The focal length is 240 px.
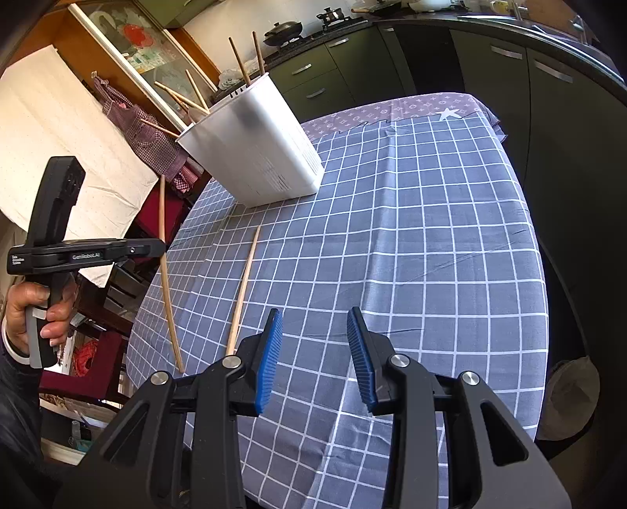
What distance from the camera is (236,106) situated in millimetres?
196

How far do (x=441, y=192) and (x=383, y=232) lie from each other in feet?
0.24

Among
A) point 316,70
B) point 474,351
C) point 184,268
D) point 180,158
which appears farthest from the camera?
point 316,70

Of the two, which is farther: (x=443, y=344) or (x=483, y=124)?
(x=483, y=124)

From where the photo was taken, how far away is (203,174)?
133.0 centimetres

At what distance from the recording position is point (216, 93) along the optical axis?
1450 millimetres

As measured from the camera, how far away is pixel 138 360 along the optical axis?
320 millimetres

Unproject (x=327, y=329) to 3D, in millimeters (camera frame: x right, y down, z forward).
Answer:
(13, 60, 198)

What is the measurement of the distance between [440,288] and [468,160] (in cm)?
15.9

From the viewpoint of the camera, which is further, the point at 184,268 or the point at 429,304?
the point at 184,268

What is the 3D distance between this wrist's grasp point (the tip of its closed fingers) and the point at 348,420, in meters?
0.09

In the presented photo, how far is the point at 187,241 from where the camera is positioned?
422 millimetres

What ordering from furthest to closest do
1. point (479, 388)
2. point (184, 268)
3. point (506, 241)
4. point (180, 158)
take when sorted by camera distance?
1. point (180, 158)
2. point (184, 268)
3. point (506, 241)
4. point (479, 388)

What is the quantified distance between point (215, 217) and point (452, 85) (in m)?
1.15

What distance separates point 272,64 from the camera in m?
1.23

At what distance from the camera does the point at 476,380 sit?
0.197ft

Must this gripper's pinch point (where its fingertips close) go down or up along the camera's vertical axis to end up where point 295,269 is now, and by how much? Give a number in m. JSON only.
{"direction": "up", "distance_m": 0.025}

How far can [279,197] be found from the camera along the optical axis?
319mm

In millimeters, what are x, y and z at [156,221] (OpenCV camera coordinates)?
(-909, -220, 1196)

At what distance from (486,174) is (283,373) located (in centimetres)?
27.9

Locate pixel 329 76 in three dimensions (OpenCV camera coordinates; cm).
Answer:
(12.7, -127.1, 133.8)

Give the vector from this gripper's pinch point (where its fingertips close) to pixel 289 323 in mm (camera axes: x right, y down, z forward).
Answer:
(-21, 24, 89)

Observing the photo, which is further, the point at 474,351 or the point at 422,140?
the point at 422,140

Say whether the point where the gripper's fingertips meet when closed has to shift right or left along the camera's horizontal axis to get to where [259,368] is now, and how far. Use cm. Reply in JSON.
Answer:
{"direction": "left", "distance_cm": 1.9}

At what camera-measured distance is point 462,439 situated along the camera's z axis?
4.5 cm

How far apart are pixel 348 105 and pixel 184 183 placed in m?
1.29

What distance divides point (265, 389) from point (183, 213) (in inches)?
65.90
